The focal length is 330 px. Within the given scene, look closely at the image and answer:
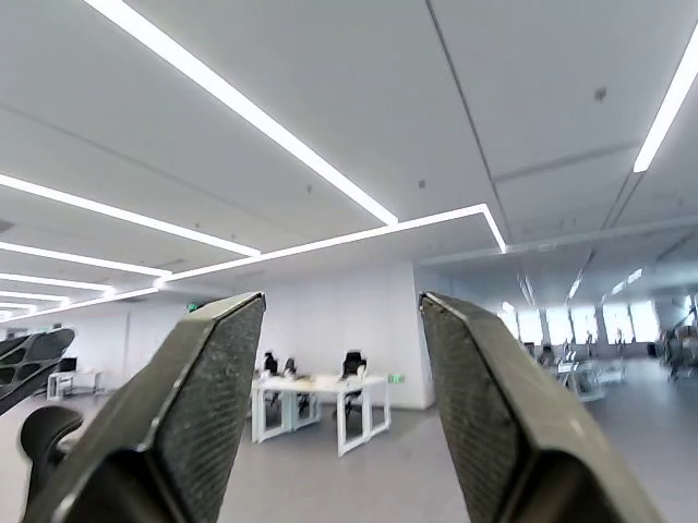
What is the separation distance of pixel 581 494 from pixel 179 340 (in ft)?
0.237

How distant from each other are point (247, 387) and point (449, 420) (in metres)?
0.050

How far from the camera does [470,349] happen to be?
6.6cm

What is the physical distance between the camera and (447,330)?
0.077 metres

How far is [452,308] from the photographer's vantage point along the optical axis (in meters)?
0.076

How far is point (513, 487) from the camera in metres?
0.054

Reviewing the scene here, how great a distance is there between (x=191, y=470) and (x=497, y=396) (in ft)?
0.183

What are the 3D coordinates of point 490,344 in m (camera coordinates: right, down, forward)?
(0.028, 0.012, 0.064)

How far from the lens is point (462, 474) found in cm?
7.0

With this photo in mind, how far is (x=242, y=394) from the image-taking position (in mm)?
79

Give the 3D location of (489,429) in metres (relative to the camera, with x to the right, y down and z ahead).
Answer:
(0.026, 0.027, 0.060)

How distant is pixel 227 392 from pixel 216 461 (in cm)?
1.3

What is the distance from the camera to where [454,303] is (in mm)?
79

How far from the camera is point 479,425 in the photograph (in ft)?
0.208

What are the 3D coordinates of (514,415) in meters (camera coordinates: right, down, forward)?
(0.028, 0.022, 0.054)

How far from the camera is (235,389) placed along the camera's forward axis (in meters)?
0.075
